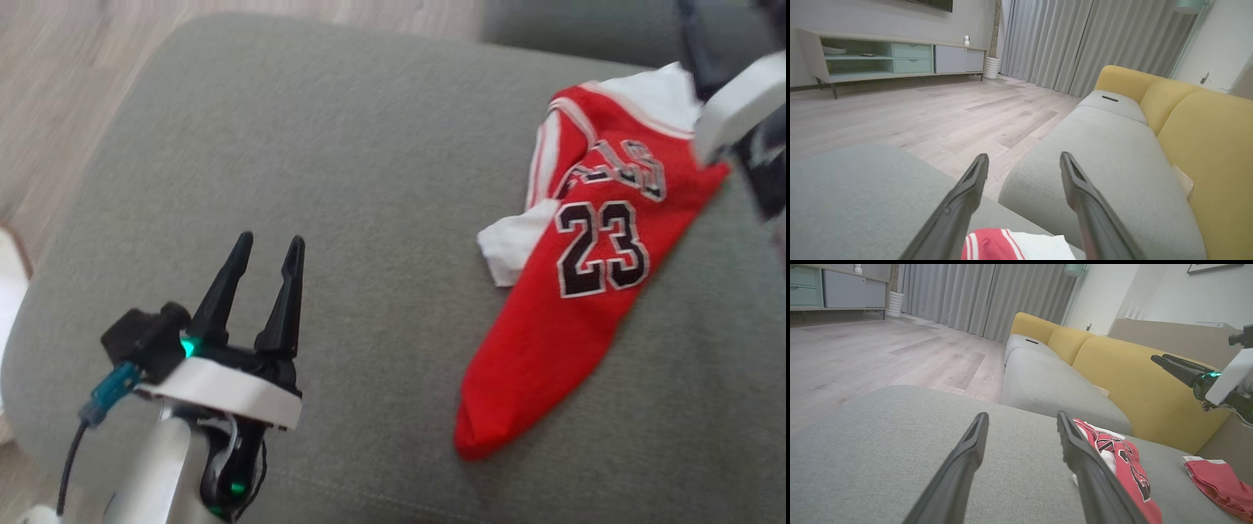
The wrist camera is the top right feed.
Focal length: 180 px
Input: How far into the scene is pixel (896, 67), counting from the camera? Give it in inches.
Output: The depth is 69.1 in.
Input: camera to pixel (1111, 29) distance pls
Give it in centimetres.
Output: It's about 284.0 cm away.
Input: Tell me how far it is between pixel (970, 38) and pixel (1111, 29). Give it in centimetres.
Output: Around 229.3 cm.
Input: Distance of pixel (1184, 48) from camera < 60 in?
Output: no
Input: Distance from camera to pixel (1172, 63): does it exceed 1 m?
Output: yes
